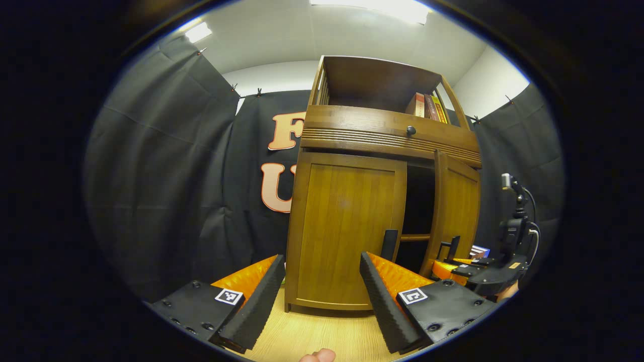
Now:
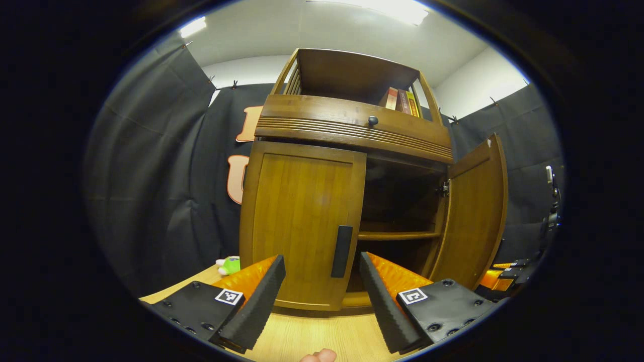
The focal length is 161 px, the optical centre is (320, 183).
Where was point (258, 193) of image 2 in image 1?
[308, 202]
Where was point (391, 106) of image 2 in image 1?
[420, 113]
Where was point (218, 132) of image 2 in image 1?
[248, 141]
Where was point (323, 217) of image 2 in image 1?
[370, 223]
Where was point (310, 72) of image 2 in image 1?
[337, 79]
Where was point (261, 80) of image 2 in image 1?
[285, 87]
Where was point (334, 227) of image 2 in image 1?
[379, 231]
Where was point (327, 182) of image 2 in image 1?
[373, 190]
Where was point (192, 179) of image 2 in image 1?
[225, 186]
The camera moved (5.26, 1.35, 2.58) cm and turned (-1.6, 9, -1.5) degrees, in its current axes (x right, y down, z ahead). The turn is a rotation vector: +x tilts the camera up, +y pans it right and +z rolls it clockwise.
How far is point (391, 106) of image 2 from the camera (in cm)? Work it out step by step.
Match in image 1: (420, 113)
Lens distortion: too large to triangulate
Depth ≈ 54.4 cm
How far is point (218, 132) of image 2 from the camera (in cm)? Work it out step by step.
Match in image 1: (248, 141)
Lens distortion: too large to triangulate
Depth ≈ 89.7 cm
